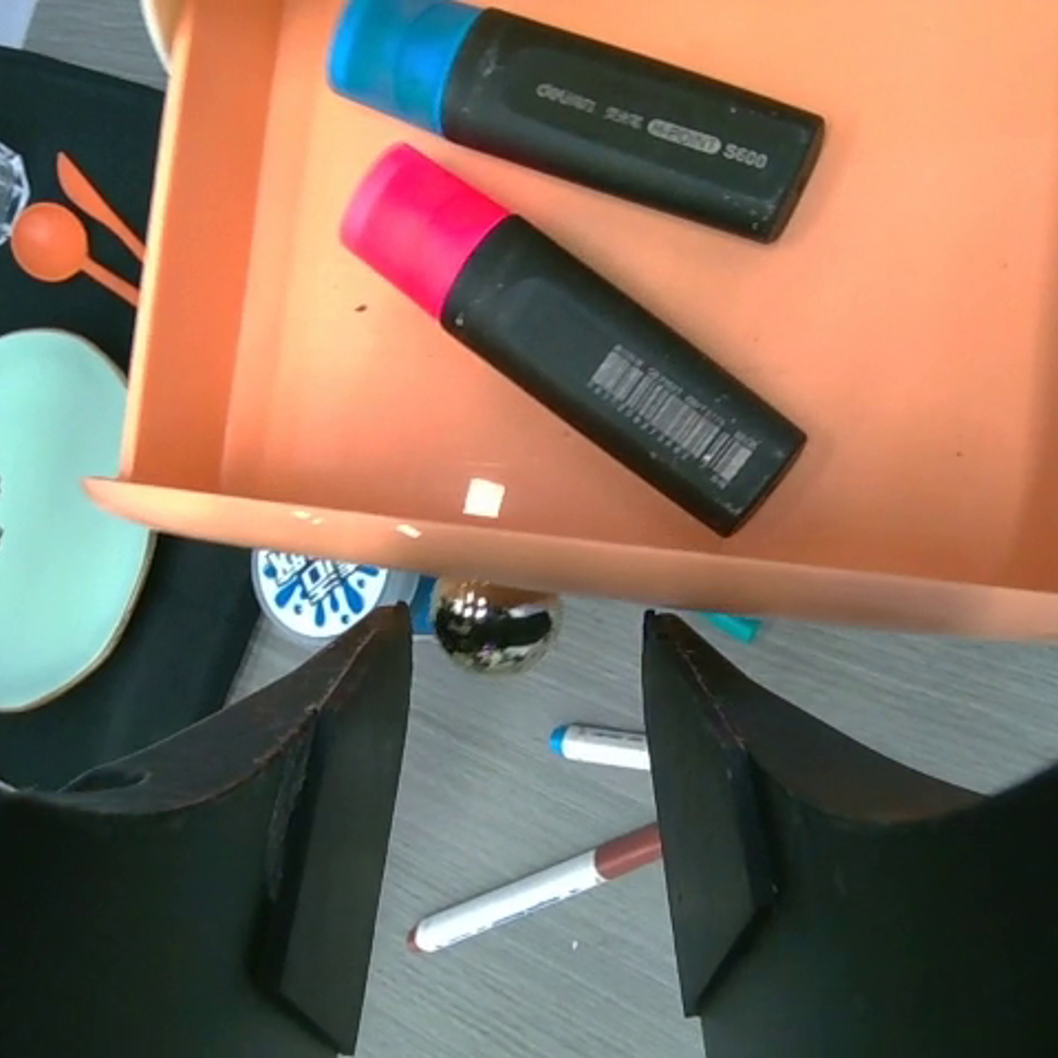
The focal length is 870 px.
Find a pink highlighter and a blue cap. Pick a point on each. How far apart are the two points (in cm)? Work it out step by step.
Pink highlighter: at (521, 303), depth ≈ 16.6 cm
Blue cap: at (393, 54), depth ≈ 17.8 cm
Offset in the image plane ≈ 6.1 cm
Depth offset = 17.8 − 16.6 = 1.2 cm
Total distance = √(offset in the image plane² + depth offset²) = √(6.1² + 1.2²) = 6.2 cm
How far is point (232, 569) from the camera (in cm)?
40.6
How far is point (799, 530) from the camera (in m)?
0.159
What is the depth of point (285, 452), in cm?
20.1
